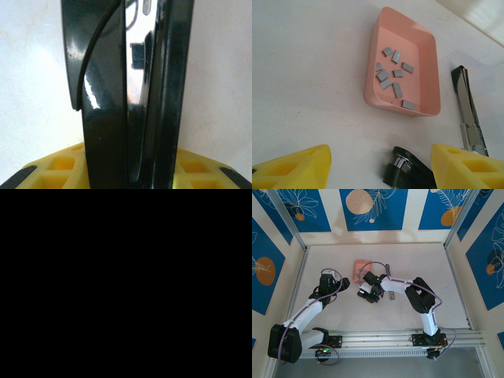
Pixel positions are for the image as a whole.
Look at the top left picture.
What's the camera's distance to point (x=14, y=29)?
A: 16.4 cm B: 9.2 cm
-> B
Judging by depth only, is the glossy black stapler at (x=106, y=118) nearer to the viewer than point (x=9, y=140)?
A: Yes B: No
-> A
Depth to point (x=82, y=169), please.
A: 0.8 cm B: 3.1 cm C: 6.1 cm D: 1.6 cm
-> C
